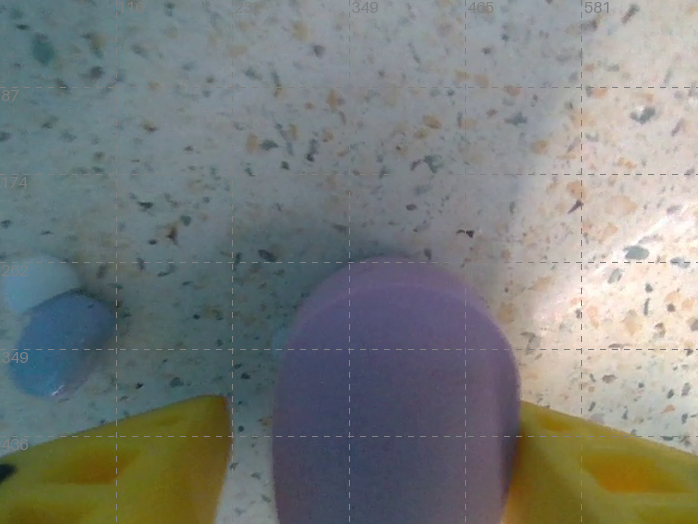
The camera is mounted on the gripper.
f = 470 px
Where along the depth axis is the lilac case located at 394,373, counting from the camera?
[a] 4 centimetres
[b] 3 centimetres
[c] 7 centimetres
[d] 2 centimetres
c
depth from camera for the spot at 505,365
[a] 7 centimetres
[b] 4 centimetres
a
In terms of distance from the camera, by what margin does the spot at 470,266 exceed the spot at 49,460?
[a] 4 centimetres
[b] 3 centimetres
b
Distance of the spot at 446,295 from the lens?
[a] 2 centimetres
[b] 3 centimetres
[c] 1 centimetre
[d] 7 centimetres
d
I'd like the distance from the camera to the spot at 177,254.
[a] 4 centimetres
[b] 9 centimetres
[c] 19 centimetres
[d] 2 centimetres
b
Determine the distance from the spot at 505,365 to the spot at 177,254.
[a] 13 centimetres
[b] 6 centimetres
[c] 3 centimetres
b
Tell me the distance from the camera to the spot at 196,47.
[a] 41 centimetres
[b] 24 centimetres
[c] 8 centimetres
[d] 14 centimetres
c
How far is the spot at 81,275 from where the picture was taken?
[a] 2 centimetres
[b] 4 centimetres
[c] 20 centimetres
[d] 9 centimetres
d
